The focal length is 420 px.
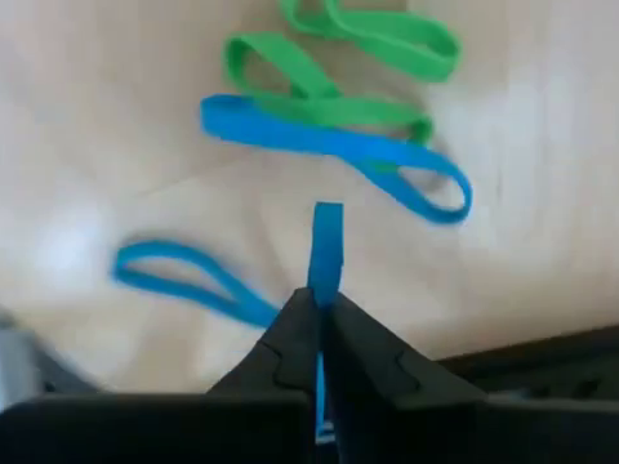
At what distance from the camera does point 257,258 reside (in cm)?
14.3

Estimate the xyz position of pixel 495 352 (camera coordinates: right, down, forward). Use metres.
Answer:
(0.077, 0.050, 0.178)

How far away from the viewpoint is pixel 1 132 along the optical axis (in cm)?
11.0

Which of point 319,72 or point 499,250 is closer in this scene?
point 319,72

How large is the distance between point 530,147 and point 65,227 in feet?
0.47

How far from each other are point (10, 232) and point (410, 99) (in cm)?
13.3

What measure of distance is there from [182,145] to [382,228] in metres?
0.07

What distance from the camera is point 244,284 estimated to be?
15.1cm

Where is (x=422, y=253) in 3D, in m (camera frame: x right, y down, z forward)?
(0.038, 0.007, 0.143)

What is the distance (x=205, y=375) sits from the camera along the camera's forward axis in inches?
7.47

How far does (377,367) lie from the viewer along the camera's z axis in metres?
0.07

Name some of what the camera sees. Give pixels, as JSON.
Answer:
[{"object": "blue rubber band", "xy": [326, 245]}]

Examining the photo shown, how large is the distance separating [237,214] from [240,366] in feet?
0.24

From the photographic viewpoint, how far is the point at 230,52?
9.9 centimetres

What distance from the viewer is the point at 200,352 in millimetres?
178

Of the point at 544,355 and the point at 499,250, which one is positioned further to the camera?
the point at 544,355

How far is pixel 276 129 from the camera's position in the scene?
3.77 inches

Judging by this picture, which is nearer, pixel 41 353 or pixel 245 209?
pixel 245 209
